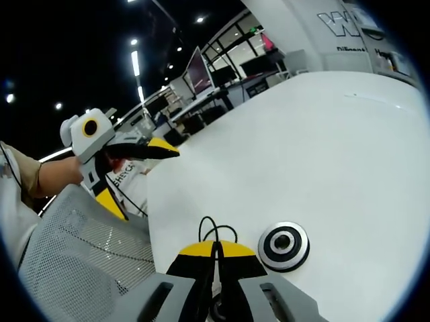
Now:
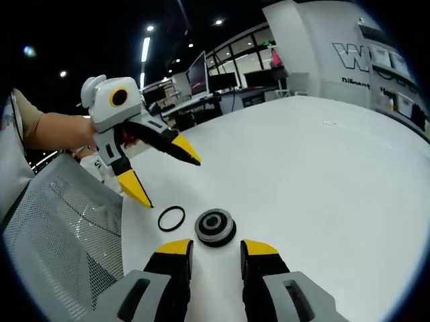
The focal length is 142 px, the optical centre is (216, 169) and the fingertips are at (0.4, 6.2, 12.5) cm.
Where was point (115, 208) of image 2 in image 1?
[142, 234]
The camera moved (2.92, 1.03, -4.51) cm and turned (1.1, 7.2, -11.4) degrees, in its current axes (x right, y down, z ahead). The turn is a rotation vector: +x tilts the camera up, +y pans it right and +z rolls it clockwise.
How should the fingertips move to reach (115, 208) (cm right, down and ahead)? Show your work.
Same point in image 1: (142, 234)
Lens distortion: large, but it has little effect on this depth
Without the rotation = (142, 234) rotated by (-1.1, -7.2, 11.4) degrees = (104, 224)
Disparity in y = 224 - 208 = 16 px
Pixels from centre = 224 - 169 = 55 px
Depth = (focal length * move down - pixels from centre * move ahead) / disparity = (142 * 1.03 - 55 * (-4.51)) / 16 = (146.26 - (-248.05)) / 16 = 394.31 / 16 = 24.6 cm
Right of the camera: about -22.3 cm
Down from the camera: about 8.6 cm
Offset = (right, down, depth) - fingertips = (-22.3, 8.6, 24.6) - (0.4, 6.2, 12.5) = (-22.7, 2.4, 12.1) cm
Would closing now pinch that exact spot? no
